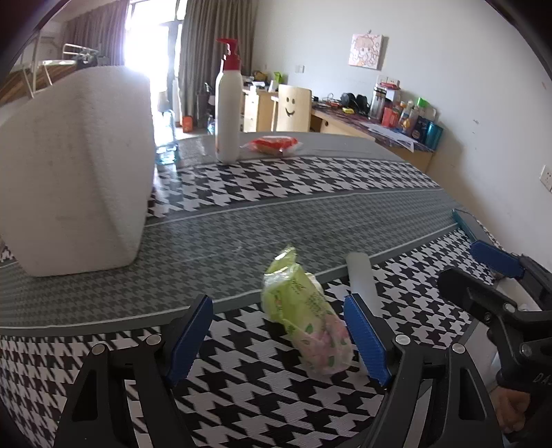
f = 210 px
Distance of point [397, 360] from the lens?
Estimated at 6 centimetres.
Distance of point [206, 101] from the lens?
Estimated at 247 centimetres.
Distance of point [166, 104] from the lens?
Estimated at 25 centimetres.
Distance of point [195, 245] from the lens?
Estimated at 18 centimetres.
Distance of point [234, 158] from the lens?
Estimated at 31 centimetres.
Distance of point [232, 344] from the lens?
Estimated at 13 centimetres.
